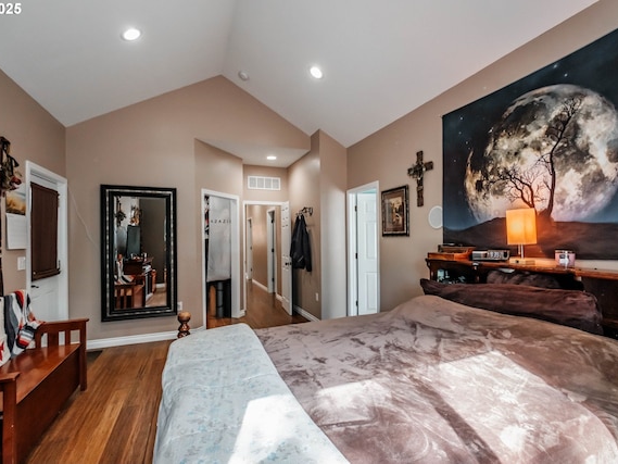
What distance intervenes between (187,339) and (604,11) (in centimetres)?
303

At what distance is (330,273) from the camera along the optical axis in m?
4.45

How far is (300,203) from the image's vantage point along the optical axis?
515 cm

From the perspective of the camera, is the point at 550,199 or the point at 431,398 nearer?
the point at 431,398

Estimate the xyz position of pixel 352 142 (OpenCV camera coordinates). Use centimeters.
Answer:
(63, -127, 437)

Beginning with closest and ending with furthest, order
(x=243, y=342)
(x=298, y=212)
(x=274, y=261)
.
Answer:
(x=243, y=342), (x=298, y=212), (x=274, y=261)

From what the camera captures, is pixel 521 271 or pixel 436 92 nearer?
pixel 521 271

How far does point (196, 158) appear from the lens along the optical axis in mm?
4220

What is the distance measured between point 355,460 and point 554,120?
2.27 meters

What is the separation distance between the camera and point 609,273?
1.53 meters

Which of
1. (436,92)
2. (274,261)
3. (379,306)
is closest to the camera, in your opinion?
(436,92)

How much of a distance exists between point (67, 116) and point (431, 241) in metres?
4.16

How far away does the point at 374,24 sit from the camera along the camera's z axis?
2541 mm

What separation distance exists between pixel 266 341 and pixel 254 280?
702cm

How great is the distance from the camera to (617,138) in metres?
1.65

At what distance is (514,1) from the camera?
6.31ft

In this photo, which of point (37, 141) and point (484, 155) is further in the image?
point (37, 141)

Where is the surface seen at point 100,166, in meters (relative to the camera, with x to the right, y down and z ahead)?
(-2.51, -0.79, 3.83)

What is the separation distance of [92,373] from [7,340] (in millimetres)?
990

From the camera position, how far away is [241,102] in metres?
4.40

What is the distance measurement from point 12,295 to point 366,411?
2.75 meters

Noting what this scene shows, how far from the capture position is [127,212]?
3.93 metres

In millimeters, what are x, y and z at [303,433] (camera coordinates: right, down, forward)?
(-14, 577, 889)
